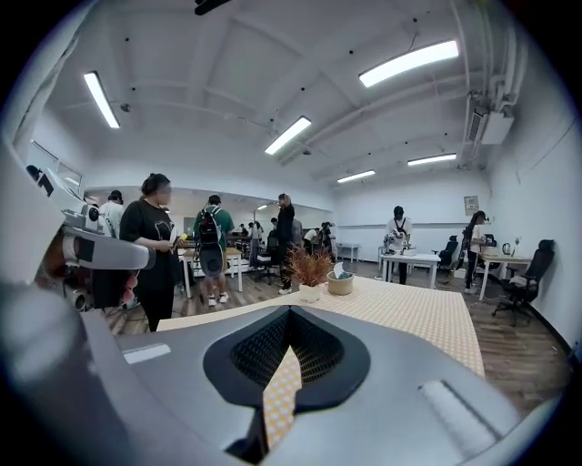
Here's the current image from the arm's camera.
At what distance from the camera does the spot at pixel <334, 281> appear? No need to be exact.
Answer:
2 ft
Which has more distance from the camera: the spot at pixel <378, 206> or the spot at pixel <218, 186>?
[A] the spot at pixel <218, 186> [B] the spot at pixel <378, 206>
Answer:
B
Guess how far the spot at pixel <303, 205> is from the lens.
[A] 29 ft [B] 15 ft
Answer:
B
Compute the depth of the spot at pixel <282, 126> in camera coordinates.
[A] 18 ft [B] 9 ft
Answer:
B
